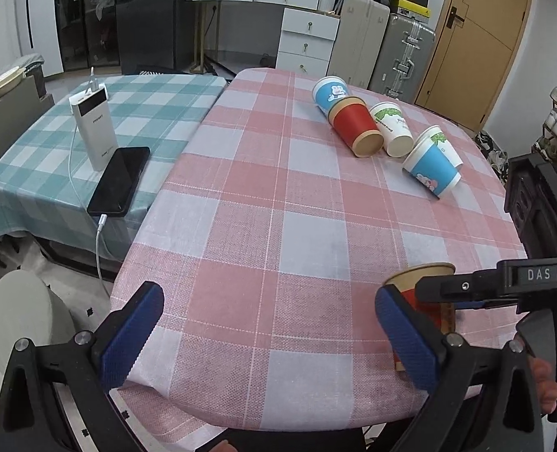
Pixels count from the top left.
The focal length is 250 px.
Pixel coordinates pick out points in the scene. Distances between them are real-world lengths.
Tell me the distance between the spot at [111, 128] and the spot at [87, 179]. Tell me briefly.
About 0.115 meters apart.

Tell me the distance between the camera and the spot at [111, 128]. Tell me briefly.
Looks like 0.403 meters.

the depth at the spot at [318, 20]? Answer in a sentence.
The camera is 1.222 meters from the spot at [318, 20].

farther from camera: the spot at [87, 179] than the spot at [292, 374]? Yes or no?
yes

